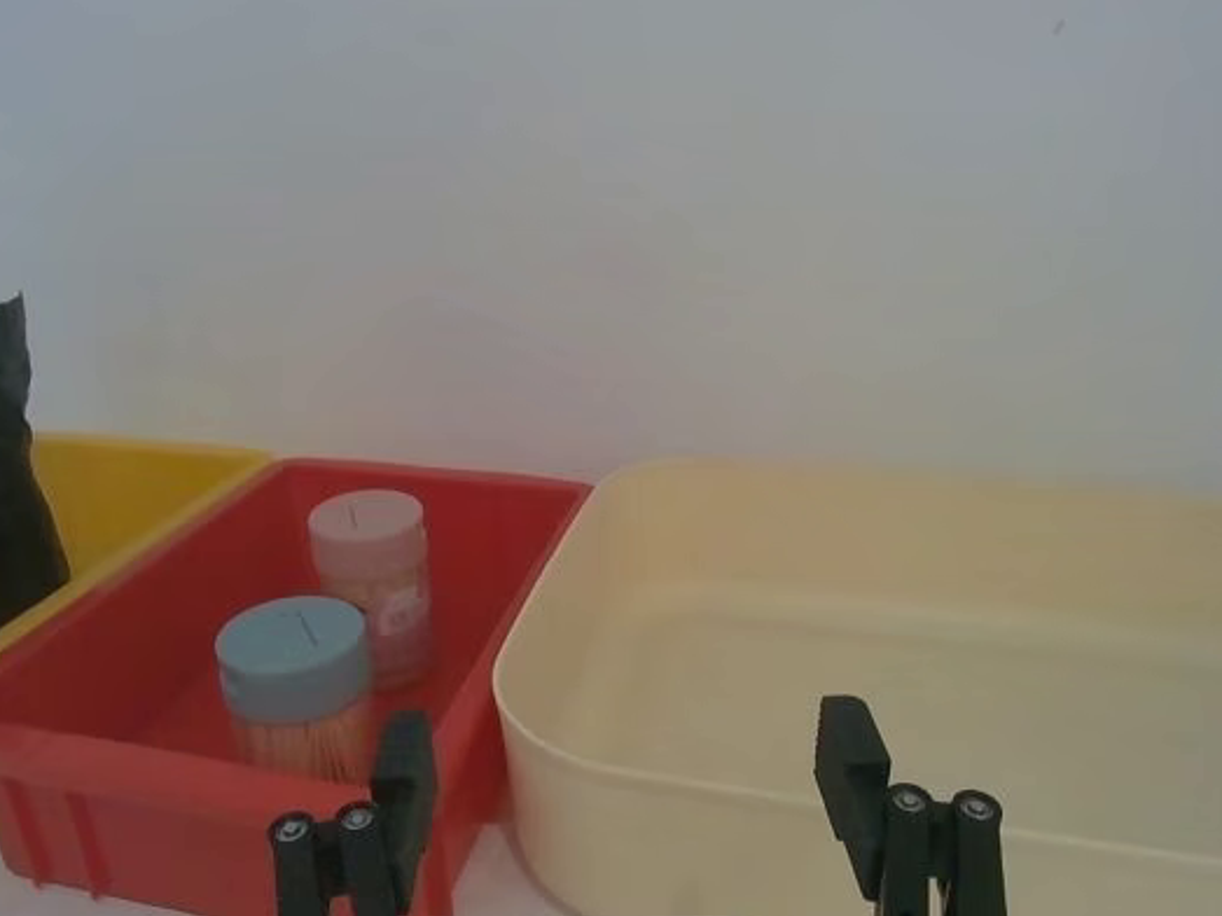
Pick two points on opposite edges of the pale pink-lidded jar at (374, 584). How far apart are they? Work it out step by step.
True span: about 8.8 cm
Endpoints: (361, 490), (389, 687)
Span in pixels = sqrt((389 - 361)^2 + (687 - 490)^2) = 199 px
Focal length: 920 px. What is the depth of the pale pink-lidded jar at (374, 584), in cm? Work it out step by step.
Depth = focal length * true span / span in pixels = 920 * 8.8 / 199 = 40.7 cm
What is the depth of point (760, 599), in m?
0.475
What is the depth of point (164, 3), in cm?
48.6
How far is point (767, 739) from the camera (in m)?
0.392
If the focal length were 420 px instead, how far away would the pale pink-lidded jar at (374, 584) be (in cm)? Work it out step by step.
Depth = focal length * true span / span in pixels = 420 * 8.8 / 199 = 18.6 cm
